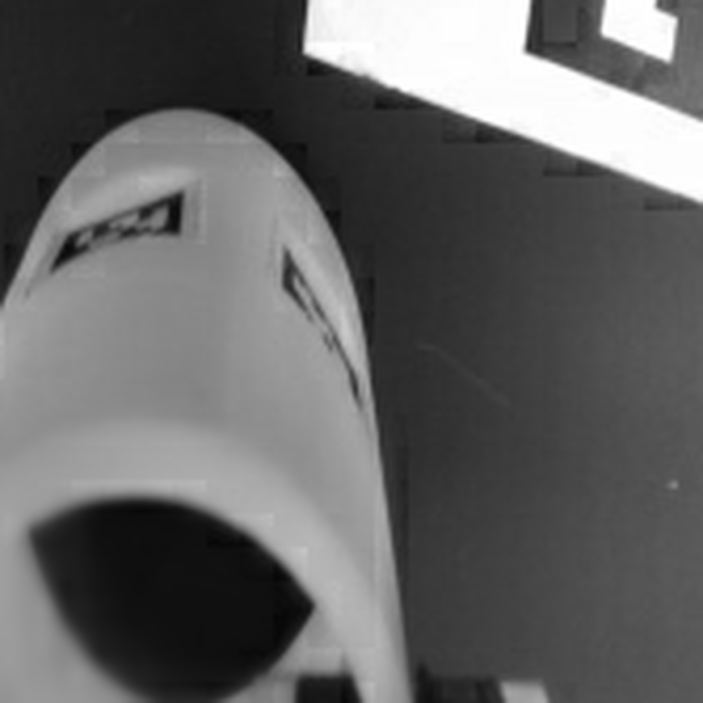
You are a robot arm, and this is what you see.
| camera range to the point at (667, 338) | 17.4 centimetres. |
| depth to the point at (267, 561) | 17.1 centimetres. |
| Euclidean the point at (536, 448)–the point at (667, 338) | 3.7 centimetres. |
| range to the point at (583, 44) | 16.4 centimetres. |
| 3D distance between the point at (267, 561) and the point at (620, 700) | 9.9 centimetres. |
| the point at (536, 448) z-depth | 17.4 centimetres. |
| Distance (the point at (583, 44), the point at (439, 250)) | 4.5 centimetres. |
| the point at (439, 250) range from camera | 16.7 centimetres. |
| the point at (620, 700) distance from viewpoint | 18.3 centimetres. |
